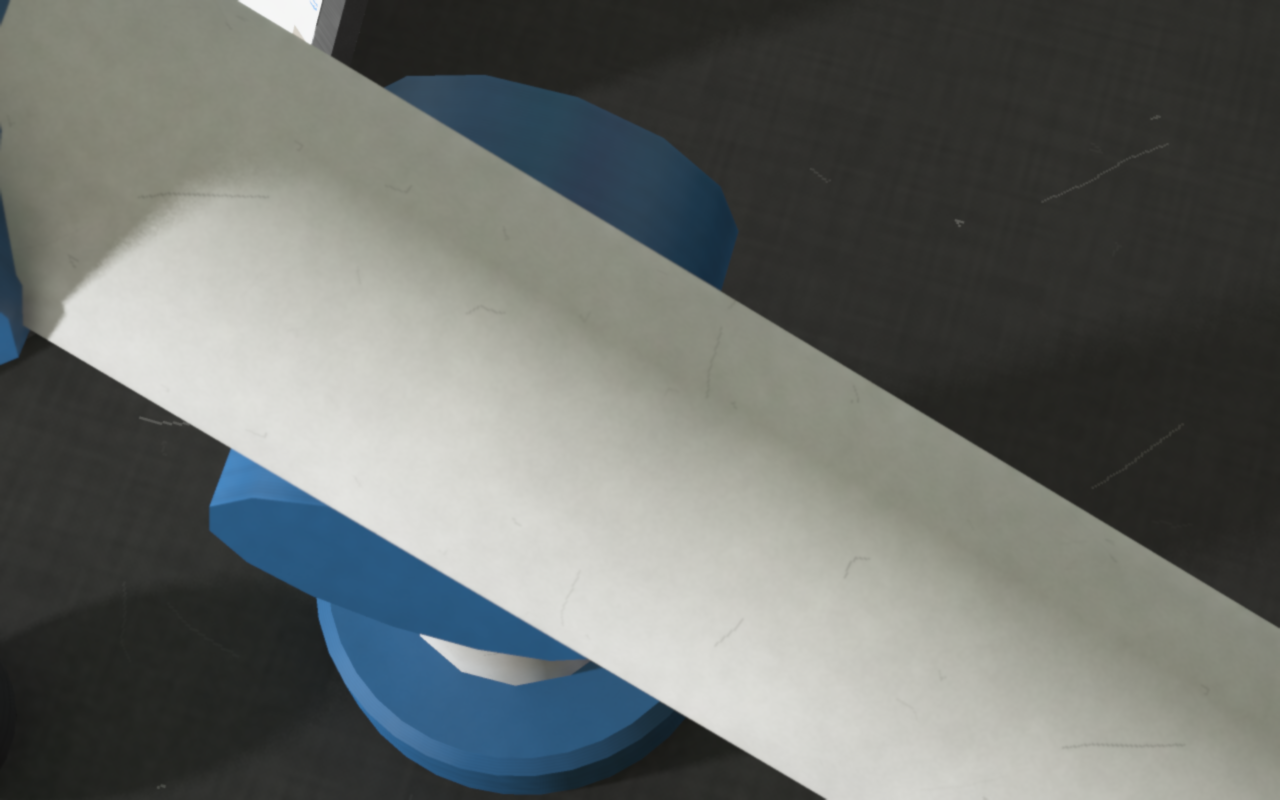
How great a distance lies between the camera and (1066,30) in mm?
666

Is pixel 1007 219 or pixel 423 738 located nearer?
pixel 423 738

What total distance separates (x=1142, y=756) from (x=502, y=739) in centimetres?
24.8

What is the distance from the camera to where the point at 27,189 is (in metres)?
0.326

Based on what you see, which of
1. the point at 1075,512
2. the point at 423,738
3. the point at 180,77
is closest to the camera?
the point at 180,77

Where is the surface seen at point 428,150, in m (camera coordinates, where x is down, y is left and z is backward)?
(-0.041, 0.035, -0.341)

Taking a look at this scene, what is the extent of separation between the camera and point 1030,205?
0.644 metres

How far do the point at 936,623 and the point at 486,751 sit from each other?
241 millimetres

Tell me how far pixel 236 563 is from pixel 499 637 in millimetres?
183

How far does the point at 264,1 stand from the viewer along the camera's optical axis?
2.026ft

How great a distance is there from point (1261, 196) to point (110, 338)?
417 millimetres

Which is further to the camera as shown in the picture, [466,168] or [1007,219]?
[1007,219]

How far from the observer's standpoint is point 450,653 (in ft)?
1.790

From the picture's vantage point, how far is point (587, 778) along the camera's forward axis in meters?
0.570

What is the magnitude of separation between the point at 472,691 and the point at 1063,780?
0.248 m

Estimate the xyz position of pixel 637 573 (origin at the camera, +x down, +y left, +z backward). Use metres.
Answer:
(0.028, 0.000, -0.334)

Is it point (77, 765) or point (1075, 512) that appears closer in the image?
point (1075, 512)

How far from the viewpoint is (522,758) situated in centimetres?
55.0

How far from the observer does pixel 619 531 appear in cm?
33.2

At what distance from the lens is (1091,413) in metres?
0.620

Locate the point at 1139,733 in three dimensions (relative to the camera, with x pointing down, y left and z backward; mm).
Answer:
(54, -80, -336)

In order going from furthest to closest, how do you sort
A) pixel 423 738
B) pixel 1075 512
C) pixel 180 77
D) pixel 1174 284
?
1. pixel 1174 284
2. pixel 423 738
3. pixel 1075 512
4. pixel 180 77

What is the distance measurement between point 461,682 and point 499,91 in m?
0.198
